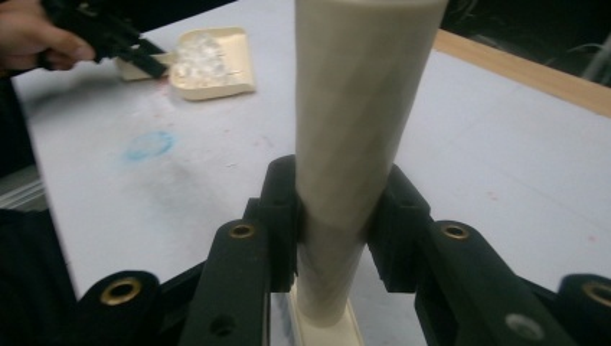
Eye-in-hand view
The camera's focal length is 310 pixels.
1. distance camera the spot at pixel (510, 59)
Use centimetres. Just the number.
44.8
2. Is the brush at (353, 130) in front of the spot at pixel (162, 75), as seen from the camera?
yes
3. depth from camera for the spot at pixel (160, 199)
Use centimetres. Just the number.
29.3
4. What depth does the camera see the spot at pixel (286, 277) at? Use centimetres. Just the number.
8.1
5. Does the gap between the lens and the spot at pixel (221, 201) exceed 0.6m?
no
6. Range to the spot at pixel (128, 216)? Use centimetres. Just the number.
28.1
